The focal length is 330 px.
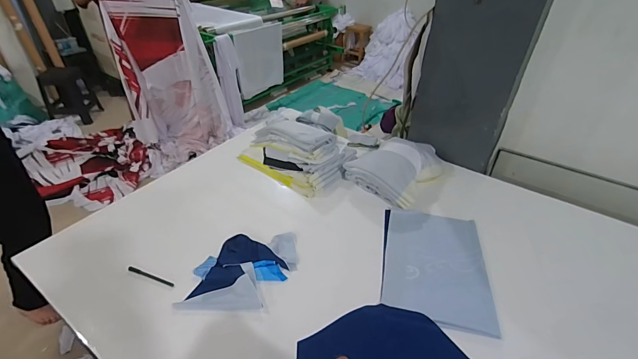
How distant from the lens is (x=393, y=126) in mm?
1643

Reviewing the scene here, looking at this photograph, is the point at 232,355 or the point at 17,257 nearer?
the point at 232,355

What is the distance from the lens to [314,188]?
115.2 cm

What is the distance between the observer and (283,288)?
86.2 cm

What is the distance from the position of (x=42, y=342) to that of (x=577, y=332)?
232.8 cm

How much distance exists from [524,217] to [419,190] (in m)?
0.46

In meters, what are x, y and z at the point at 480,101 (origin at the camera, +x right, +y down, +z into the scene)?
(0.582, -0.281, 1.170)

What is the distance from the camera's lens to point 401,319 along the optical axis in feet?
2.64

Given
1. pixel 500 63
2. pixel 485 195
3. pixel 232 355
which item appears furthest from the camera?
pixel 485 195

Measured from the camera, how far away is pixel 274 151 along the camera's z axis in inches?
50.62

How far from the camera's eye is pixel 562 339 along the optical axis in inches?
46.68

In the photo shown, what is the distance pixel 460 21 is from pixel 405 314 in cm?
95.1

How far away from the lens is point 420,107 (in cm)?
134.3

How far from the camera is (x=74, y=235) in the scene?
969 mm

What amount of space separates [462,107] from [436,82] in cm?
13.8

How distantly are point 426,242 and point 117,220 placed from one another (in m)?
0.96

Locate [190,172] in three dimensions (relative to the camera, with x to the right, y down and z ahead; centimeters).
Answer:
(-49.8, -2.6, 127.5)

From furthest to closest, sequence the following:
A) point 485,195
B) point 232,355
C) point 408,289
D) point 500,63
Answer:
1. point 485,195
2. point 500,63
3. point 408,289
4. point 232,355

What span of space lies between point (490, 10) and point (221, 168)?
1.09 m

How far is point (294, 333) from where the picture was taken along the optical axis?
764 millimetres

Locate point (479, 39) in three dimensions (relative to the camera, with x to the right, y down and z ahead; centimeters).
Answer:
(53.9, -46.9, 109.0)

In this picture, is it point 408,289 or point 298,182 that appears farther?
point 298,182

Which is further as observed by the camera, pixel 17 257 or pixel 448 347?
pixel 17 257
